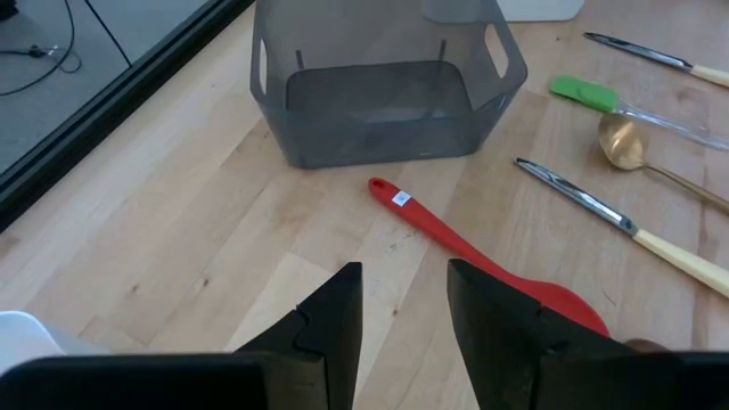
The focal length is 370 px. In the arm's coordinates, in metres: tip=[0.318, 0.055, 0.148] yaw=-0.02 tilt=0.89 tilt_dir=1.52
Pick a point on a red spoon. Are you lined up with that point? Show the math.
Red spoon: at (558, 297)
Where the gripper would land if lowered straight down: (373, 359)
Offset right in the picture ≈ 0.124 m
Offset up in the picture ≈ 0.037 m
Picture right, in the arm's axes = (cos(yaw), sin(yaw)) = (cos(-0.02), sin(-0.02)) = (1.000, -0.020)
Picture up, in the arm's axes = (-sin(yaw), cos(yaw)) = (0.020, 1.000)
Move = offset right × picture right + offset up × picture up = 0.124 × (1.000, -0.020) + 0.037 × (0.020, 1.000) = (0.125, 0.035) m
Goal = tip + move = (0.318, 0.055) + (0.125, 0.035) = (0.443, 0.090) m
Distance to move = √(0.125² + 0.035²) = 0.130 m
Lined up (within 0.02 m)? 0.130 ≥ 0.02, so no
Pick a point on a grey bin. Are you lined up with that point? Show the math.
Grey bin: at (381, 89)
Where the gripper would land if lowered straight down: (373, 359)
Offset right in the picture ≈ 0.007 m
Offset up in the picture ≈ 0.244 m
Picture right, in the arm's axes = (cos(yaw), sin(yaw)) = (cos(-0.02), sin(-0.02)) = (1.000, -0.020)
Picture up, in the arm's axes = (-sin(yaw), cos(yaw)) = (0.020, 1.000)
Move = offset right × picture right + offset up × picture up = 0.007 × (1.000, -0.020) + 0.244 × (0.020, 1.000) = (0.012, 0.244) m
Goal = tip + move = (0.318, 0.055) + (0.012, 0.244) = (0.330, 0.299) m
Distance to move = √(0.012² + 0.244²) = 0.244 m
Lined up (within 0.02 m)? 0.244 ≥ 0.02, so no
